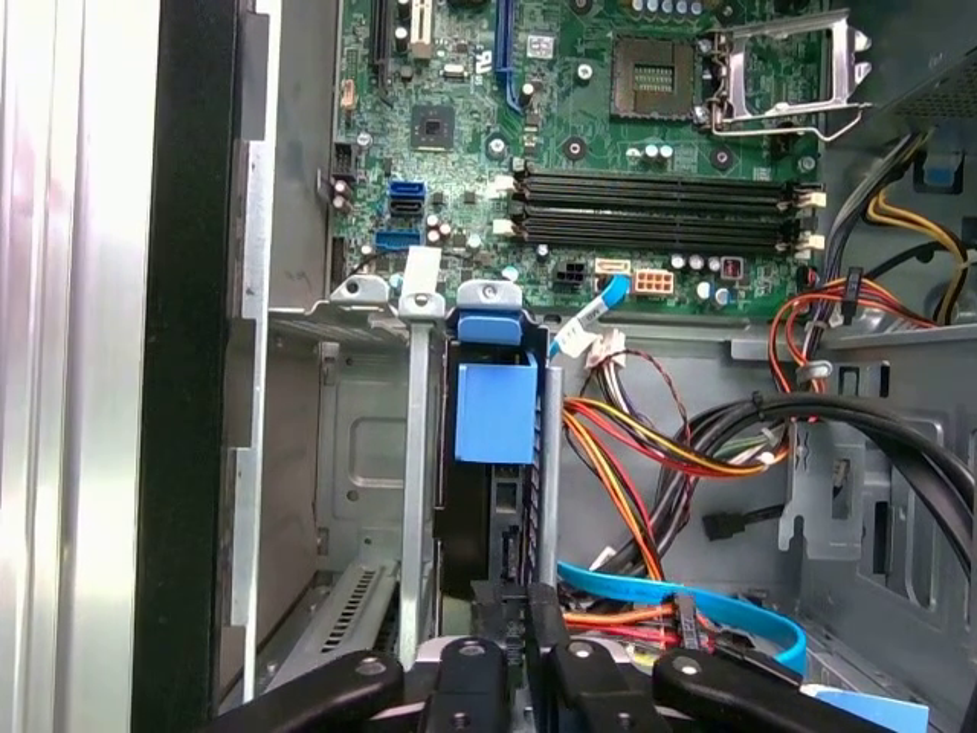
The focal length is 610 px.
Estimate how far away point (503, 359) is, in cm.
16.3
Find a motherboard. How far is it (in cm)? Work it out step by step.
Location: (521, 136)
Endpoints: (335, 154), (817, 159)
Size in pixels = sqrt((817 - 335)^2 + (159 - 154)^2) = 482 px
True size ≈ 24.2 cm
Depth = focal length * true size / size in pixels = 610 * 24.2 / 482 = 30.6 cm
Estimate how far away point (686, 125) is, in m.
0.304
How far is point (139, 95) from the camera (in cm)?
31.5
